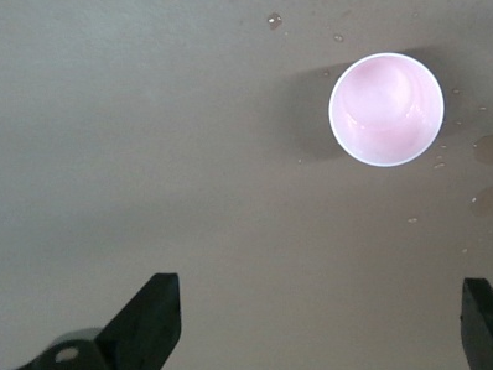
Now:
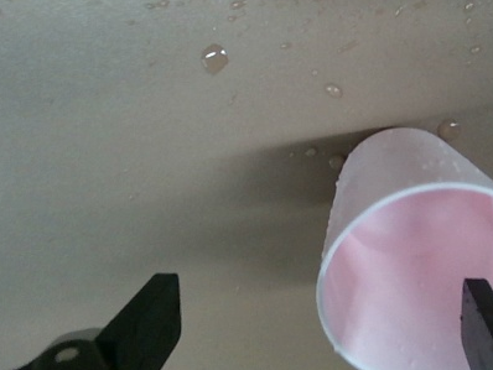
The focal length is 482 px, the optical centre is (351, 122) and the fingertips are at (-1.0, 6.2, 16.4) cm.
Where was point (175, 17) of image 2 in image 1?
out of view
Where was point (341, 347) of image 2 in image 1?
[345, 147]
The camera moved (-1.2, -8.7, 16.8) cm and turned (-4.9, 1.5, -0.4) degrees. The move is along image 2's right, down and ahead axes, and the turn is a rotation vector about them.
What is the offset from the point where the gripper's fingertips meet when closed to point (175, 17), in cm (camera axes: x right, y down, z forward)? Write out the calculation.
Match in image 1: out of view, so can't triangulate
Depth by eye ~ 20.1 cm
Right of the camera = (x - centre x) * depth / focal length = (175 - 351) * 20.1 / 482 = -7.3 cm
Down from the camera = (y - centre y) * depth / focal length = (17 - 122) * 20.1 / 482 = -4.4 cm
Offset = (right, down, depth) - fingertips = (-7.3, -4.4, 20.1) - (-1.0, 6.2, 16.4) = (-6.3, -10.6, 3.7) cm
If I closed now, would that point be between the fingertips? no
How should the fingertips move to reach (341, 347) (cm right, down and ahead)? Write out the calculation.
Match in image 1: (345, 147)
Lens distortion: small
With the camera's turn undone = (345, 147) rotated by (4.9, -1.5, 0.4) degrees = (332, 106)
Parallax in y = 106 - 347 = -241 px
Pixels from centre = 106 - 122 = -16 px
Depth = (focal length * move down - pixels from centre * move ahead) / parallax = (482 * (-8.7) - (-16) * 16.8) / (-241) = (-4193.4 - (-268.8)) / (-241) = -3924.6 / (-241) = 16.3 cm
Right of the camera = (x - centre x) * depth / focal length = (341 - 351) * 16.3 / 482 = -0.3 cm
Down from the camera = (y - centre y) * depth / focal length = (347 - 122) * 16.3 / 482 = 7.6 cm
Offset = (right, down, depth) - fingertips = (-0.3, 7.6, 16.3) - (-1.0, 6.2, 16.4) = (0.7, 1.4, -0.1) cm
If I closed now, would that point be between the fingertips? maybe
